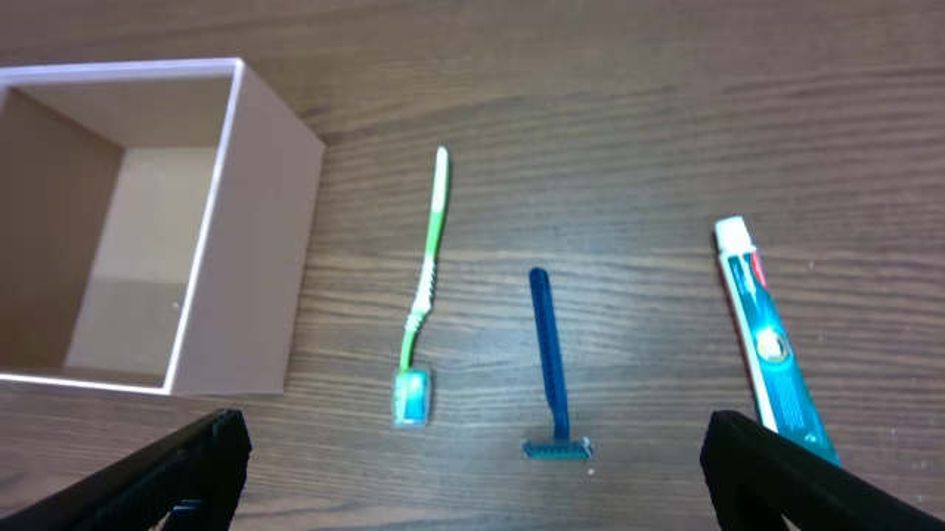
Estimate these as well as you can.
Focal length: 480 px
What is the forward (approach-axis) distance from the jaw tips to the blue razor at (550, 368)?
16.8 cm
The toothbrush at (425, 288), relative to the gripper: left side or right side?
left
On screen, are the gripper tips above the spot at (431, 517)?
yes
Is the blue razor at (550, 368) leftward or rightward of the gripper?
right
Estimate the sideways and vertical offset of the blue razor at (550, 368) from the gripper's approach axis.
right 4.9 cm and down 10.8 cm
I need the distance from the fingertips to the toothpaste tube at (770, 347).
23.6 cm
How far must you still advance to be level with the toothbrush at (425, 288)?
20.8 cm
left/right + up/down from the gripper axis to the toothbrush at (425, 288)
left 2.9 cm and down 7.5 cm
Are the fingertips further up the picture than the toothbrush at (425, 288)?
no
